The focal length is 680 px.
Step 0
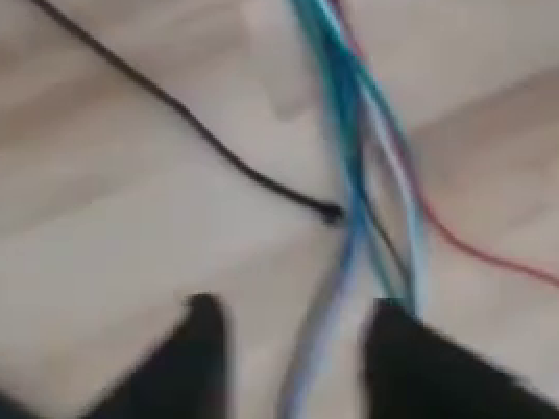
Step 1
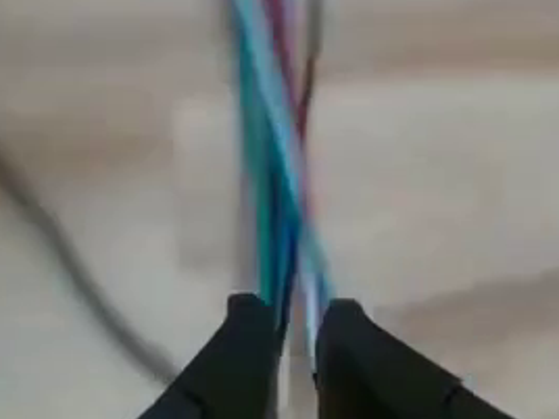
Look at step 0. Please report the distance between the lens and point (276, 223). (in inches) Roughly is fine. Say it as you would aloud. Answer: Ten inches.
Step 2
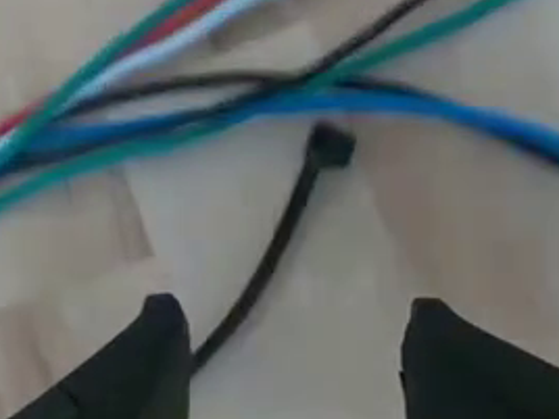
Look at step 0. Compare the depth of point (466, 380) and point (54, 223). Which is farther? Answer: Point (54, 223).
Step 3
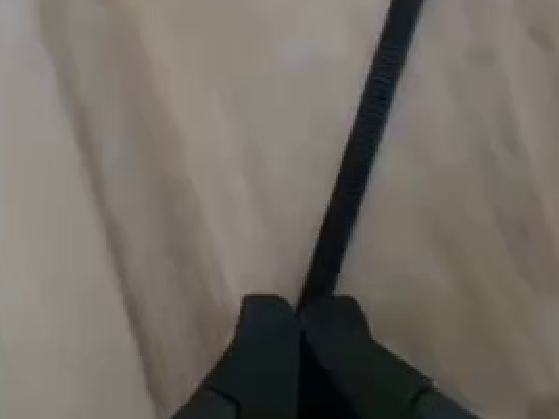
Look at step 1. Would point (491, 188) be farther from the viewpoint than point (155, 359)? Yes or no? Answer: Yes.
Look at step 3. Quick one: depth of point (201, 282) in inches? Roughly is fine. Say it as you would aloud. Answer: Four inches.
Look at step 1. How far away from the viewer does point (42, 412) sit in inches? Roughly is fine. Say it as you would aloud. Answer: Six inches.
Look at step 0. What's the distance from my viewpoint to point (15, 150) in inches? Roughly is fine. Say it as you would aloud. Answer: Eight inches.
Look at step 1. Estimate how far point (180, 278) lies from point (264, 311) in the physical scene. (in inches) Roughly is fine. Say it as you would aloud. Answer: Three inches.
